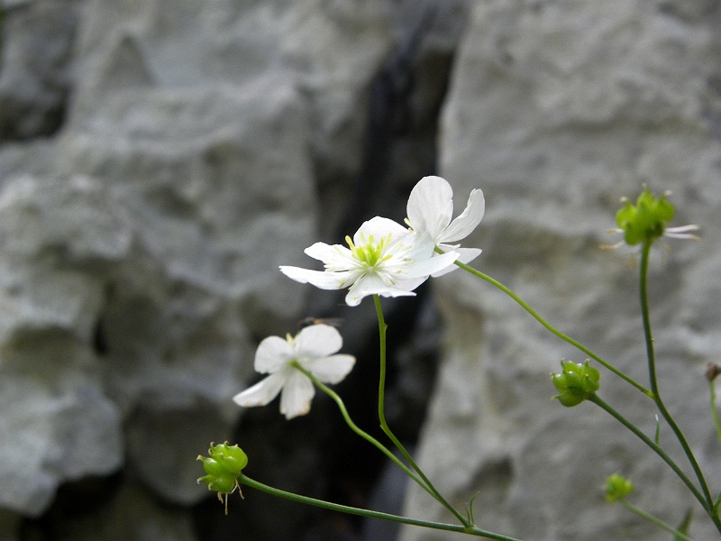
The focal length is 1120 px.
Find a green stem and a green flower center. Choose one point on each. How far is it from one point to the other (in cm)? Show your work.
Green stem: at (387, 428), depth ~ 13.4 cm
Green flower center: at (369, 251), depth ~ 14.8 cm
Gap in the image plane ~ 2.2 cm
Depth gap = 14.8 - 13.4 = 1.4 cm
Distance = sqrt(gap in the image plane**2 + depth gap**2) = sqrt(2.2**2 + 1.4**2) = 2.6 cm
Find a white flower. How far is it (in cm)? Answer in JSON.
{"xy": [374, 261], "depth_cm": 14.8}
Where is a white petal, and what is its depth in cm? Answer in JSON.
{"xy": [319, 277], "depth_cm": 14.6}
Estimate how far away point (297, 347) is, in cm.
16.0
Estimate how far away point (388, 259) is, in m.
0.15
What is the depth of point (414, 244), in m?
0.15
